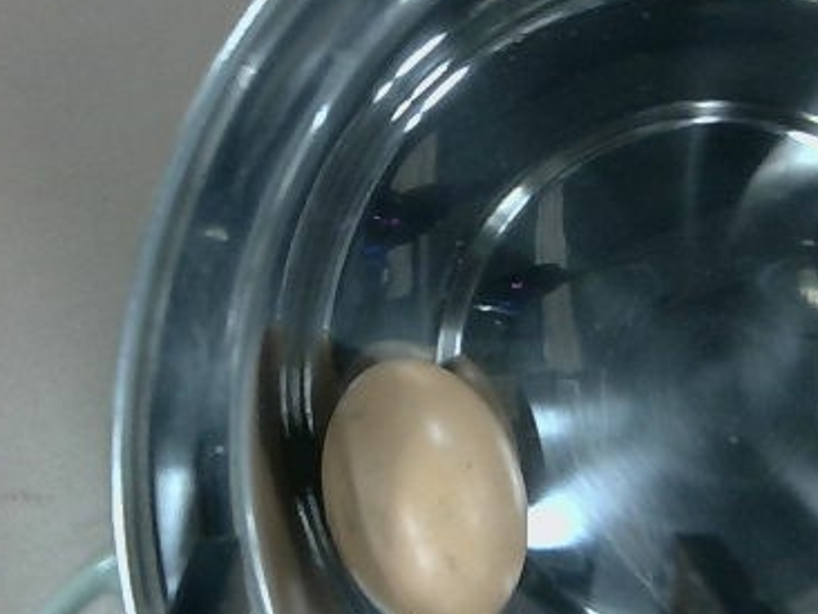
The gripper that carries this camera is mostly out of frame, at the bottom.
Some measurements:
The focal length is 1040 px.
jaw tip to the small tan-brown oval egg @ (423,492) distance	2.1 in
